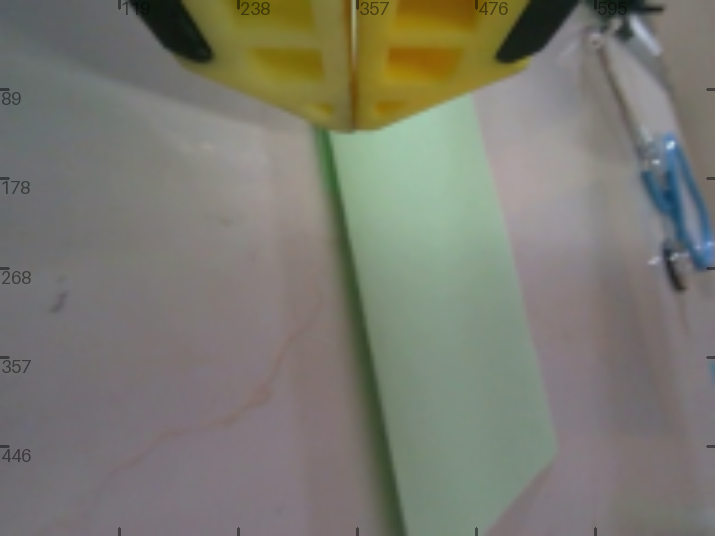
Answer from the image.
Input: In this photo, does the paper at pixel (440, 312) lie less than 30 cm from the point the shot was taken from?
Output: yes
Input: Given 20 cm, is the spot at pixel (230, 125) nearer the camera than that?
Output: yes
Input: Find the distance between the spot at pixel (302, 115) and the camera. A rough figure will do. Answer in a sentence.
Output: From the lens, the spot at pixel (302, 115) is about 8 cm away.
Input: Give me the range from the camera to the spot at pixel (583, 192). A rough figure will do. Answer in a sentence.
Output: The spot at pixel (583, 192) sits 27 cm from the camera.
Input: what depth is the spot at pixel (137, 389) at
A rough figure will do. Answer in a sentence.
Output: Measured from the camera, the spot at pixel (137, 389) is 8 cm away.
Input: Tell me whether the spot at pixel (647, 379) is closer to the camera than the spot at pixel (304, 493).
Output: no
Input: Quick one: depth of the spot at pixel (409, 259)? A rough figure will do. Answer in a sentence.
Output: In camera coordinates, the spot at pixel (409, 259) has a depth of 14 cm.
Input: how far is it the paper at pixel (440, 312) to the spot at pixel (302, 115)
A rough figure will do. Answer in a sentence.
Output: The segment joining the paper at pixel (440, 312) and the spot at pixel (302, 115) has a length of 8 cm.
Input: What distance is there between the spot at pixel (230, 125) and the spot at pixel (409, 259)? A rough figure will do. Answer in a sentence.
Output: The actual distance between the spot at pixel (230, 125) and the spot at pixel (409, 259) is close to 7 cm.
